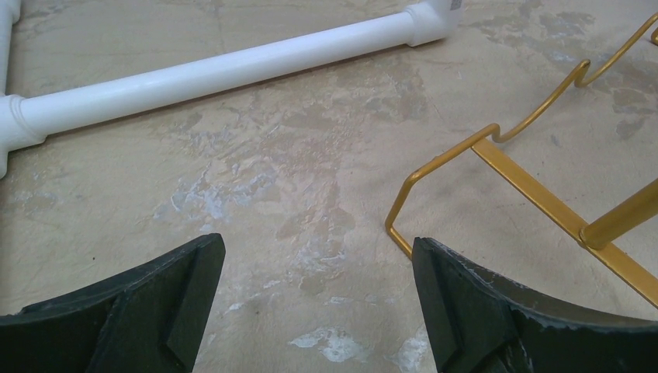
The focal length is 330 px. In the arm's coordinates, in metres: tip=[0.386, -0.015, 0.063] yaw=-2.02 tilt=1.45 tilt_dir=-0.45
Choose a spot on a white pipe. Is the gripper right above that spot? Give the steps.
White pipe: pixel (37, 116)
Going straight down, the gripper lands at: (320, 282)
Offset right in the picture ≈ -0.189 m
Offset up in the picture ≈ 0.100 m
Picture right, in the arm's axes = (cos(yaw), sin(yaw)) = (cos(-2.02), sin(-2.02)) = (-0.434, -0.901)
Picture up, in the arm's axes = (-sin(yaw), cos(yaw)) = (0.901, -0.434)
Move = offset right * picture right + offset up * picture up = -0.189 * (-0.434, -0.901) + 0.100 * (0.901, -0.434) = (0.172, 0.127) m
Target = tip + move = (0.386, -0.015) + (0.172, 0.127) = (0.558, 0.112) m
Distance to move = sqrt(0.172^2 + 0.127^2) = 0.214 m
Lined up (within 0.02 m)? 0.214 >= 0.02, so no
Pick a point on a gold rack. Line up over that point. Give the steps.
Gold rack: pixel (595, 235)
Going straight down, the gripper lands at: (320, 282)
Offset right in the picture ≈ 0.127 m
Offset up in the picture ≈ 0.004 m
Picture right, in the arm's axes = (cos(yaw), sin(yaw)) = (cos(-2.02), sin(-2.02)) = (-0.434, -0.901)
Picture up, in the arm's axes = (-sin(yaw), cos(yaw)) = (0.901, -0.434)
Move = offset right * picture right + offset up * picture up = 0.127 * (-0.434, -0.901) + 0.004 * (0.901, -0.434) = (-0.052, -0.116) m
Target = tip + move = (0.386, -0.015) + (-0.052, -0.116) = (0.334, -0.131) m
Distance to move = sqrt((-0.052)^2 + (-0.116)^2) = 0.127 m
Lined up already (within 0.02 m)? 0.127 >= 0.02, so no
